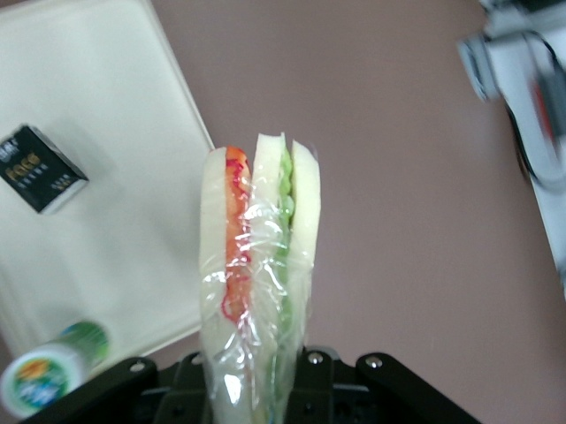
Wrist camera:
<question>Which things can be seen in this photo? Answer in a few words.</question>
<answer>Wrapped sandwich, white tray, small black box, white-and-green container, black gripper, some cables</answer>
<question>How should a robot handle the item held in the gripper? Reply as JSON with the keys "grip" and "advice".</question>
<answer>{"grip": "gentle", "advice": "Hold it just firmly enough not to slip, move it slowly, and avoid squashing the soft layers or tearing the clear wrapping."}</answer>
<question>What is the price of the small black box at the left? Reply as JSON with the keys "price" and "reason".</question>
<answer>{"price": null, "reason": "The photo can't show what the box costs, so I can't tell."}</answer>
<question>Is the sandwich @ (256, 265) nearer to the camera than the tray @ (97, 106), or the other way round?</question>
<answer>the sandwich</answer>
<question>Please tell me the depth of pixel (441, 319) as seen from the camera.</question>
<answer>about 42cm</answer>
